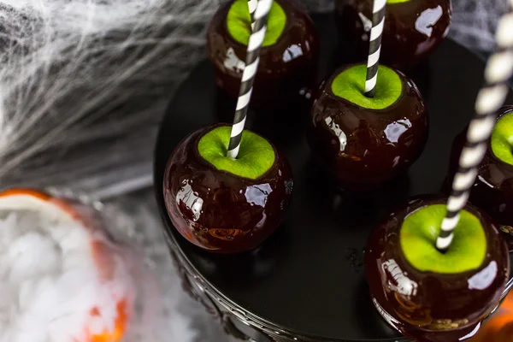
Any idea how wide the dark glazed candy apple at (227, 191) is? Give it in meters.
approx. 0.073 meters
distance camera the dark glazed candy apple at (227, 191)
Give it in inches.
approx. 20.1 inches
